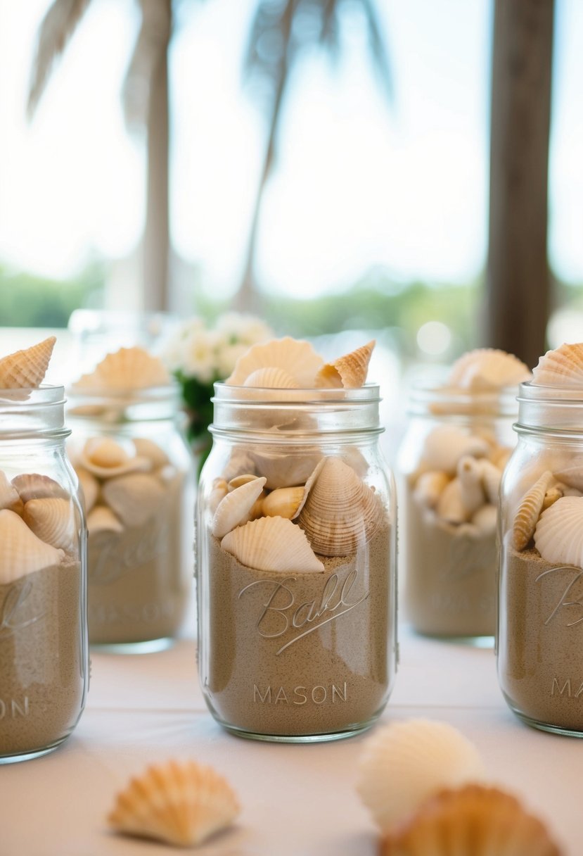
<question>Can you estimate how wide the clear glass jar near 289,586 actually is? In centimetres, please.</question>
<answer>8.1</answer>
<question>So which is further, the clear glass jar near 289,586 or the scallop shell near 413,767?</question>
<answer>clear glass jar</answer>
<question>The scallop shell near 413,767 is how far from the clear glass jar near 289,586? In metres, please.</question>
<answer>0.115</answer>
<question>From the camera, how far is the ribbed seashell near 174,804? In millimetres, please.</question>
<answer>491</answer>
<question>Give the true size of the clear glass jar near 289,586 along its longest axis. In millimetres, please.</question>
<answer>145</answer>
